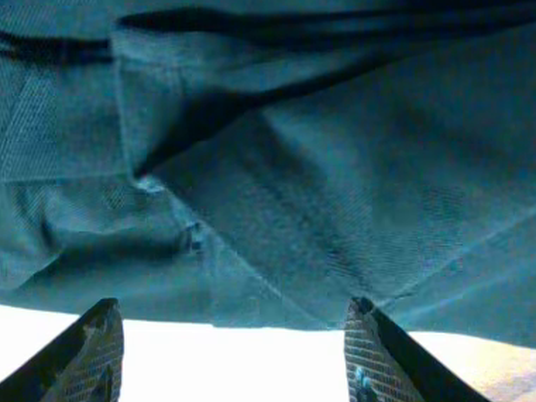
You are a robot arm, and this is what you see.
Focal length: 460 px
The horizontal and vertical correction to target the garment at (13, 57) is 6 cm left and 5 cm up.
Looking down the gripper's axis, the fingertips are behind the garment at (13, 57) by 5 cm.
